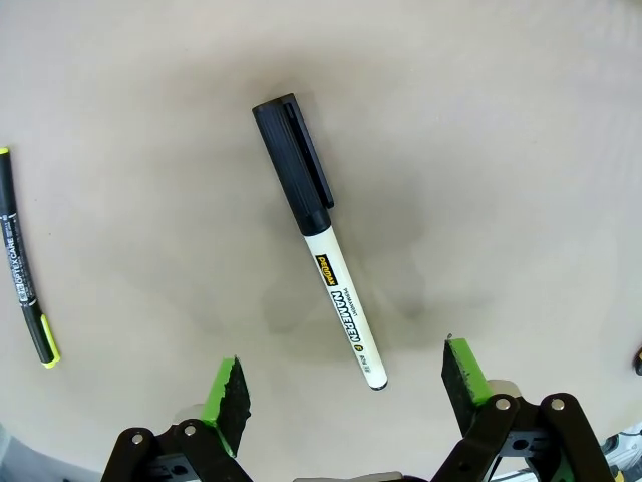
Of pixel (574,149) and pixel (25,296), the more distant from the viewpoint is pixel (25,296).
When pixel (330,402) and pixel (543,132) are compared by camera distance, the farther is pixel (330,402).
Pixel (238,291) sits 15.7 cm from the camera.
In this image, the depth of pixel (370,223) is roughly 14.3 cm.
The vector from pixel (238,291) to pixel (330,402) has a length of 8.1 cm.
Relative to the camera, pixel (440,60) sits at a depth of 11.8 cm.
